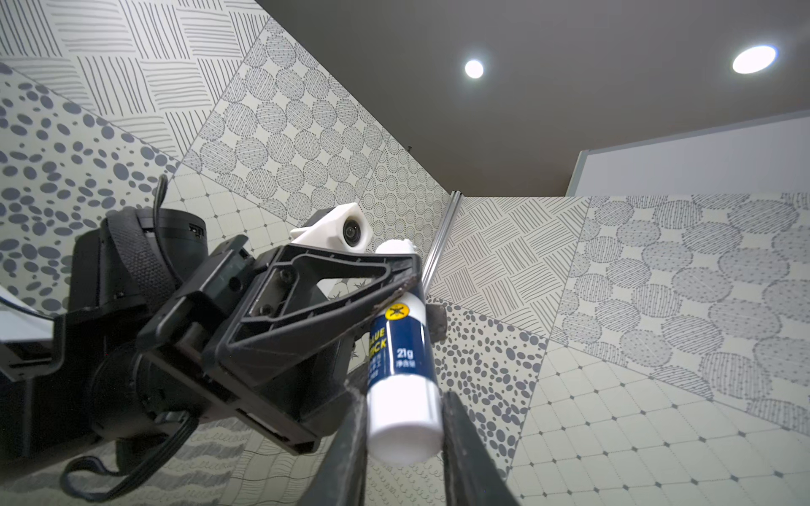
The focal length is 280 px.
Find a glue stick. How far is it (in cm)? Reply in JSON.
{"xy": [406, 434], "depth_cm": 8.0}
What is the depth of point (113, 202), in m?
0.472
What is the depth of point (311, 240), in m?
0.194
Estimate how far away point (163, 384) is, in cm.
13.7
